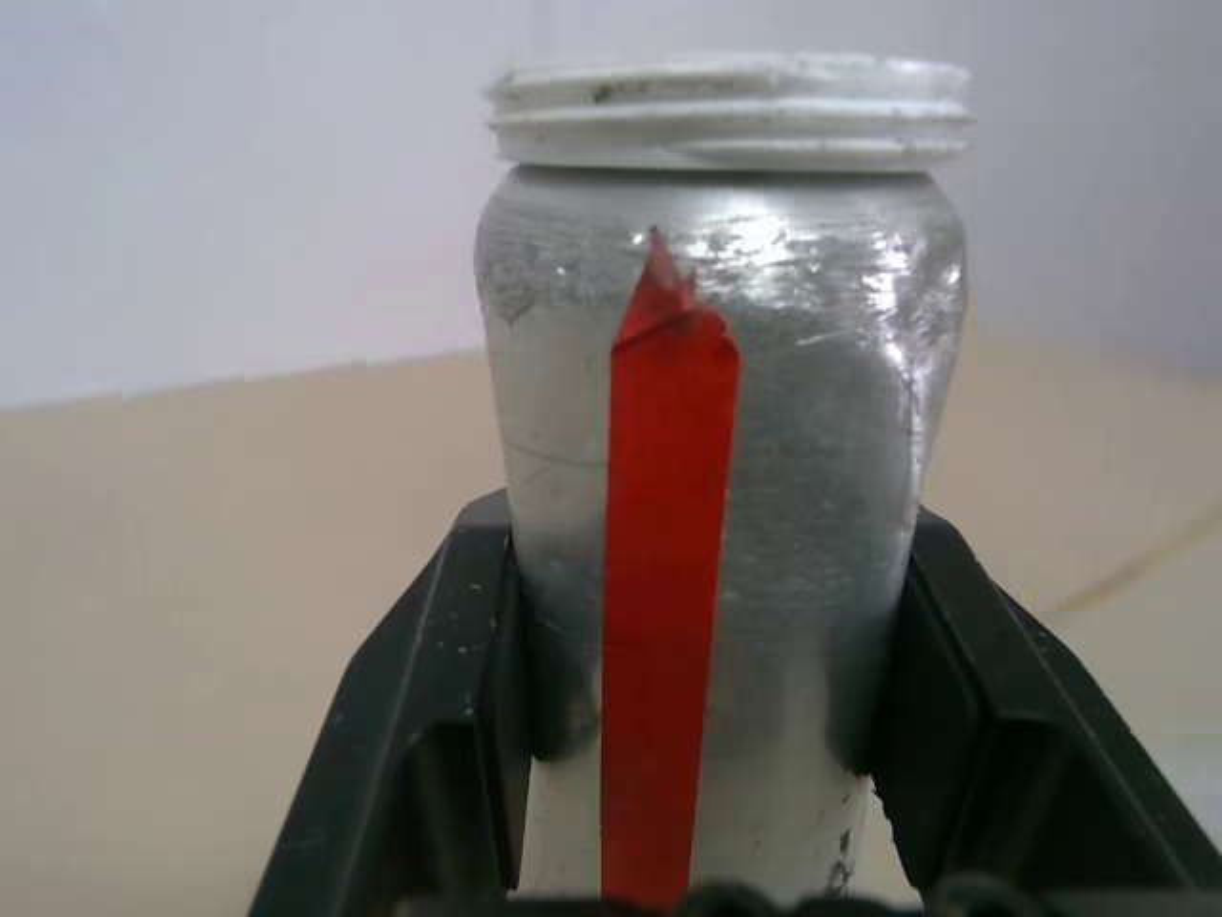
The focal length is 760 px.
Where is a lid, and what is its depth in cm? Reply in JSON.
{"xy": [778, 113], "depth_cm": 5.5}
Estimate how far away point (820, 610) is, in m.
0.064
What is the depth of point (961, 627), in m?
0.064
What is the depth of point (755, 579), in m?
0.061
